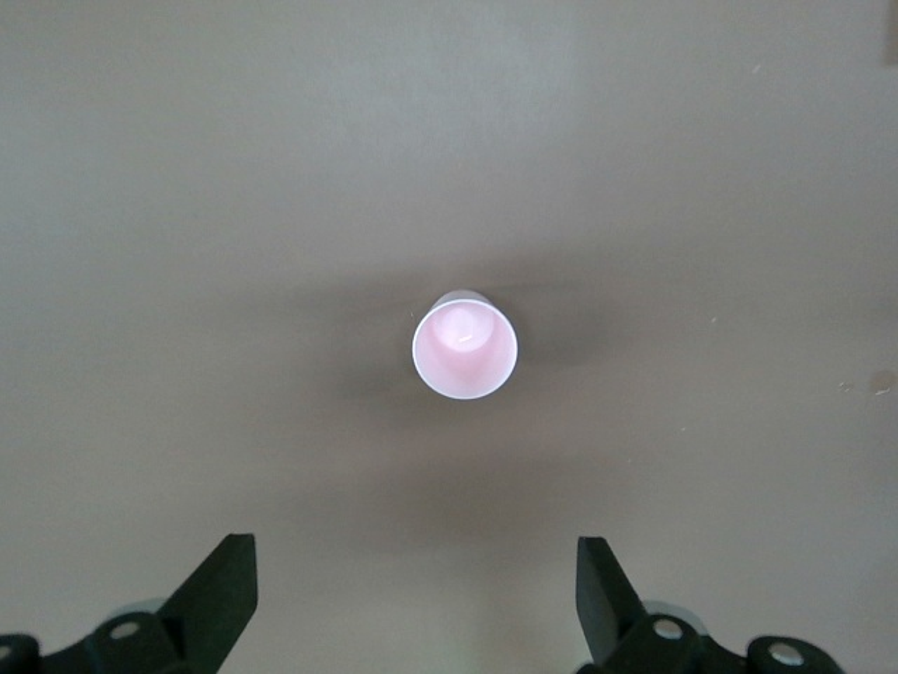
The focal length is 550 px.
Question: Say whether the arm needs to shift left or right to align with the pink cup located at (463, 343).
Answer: right

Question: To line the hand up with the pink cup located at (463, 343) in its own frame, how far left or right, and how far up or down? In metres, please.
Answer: right: 0.019 metres; up: 0.034 metres

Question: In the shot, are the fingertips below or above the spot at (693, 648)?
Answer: above

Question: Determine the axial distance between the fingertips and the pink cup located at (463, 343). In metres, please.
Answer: 0.318 metres

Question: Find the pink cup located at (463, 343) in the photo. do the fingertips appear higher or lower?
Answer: lower

